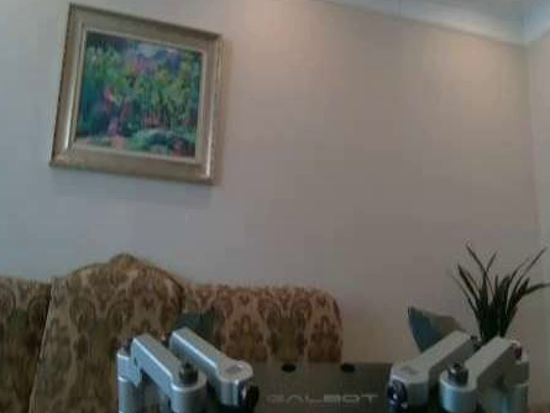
**How far from the camera would you say the spot at pixel (141, 182) is? Spell it out.**
Two hundred fourteen centimetres.

**depth from camera for the spot at pixel (402, 271)
Spell it out.**
Two hundred thirty-nine centimetres.

**For my depth test, please say which of the spot at pixel (402, 251) and the spot at pixel (66, 40) is the farther object.**
The spot at pixel (402, 251).

**Depth reading at the spot at pixel (481, 38)? Spell it out.**
Two hundred seventy-eight centimetres.

**Report the depth value at the spot at pixel (247, 339). Spell it out.**
One hundred eighty centimetres.

**Camera-to-spot at pixel (20, 20) range? Spell it out.**
Two hundred seven centimetres.

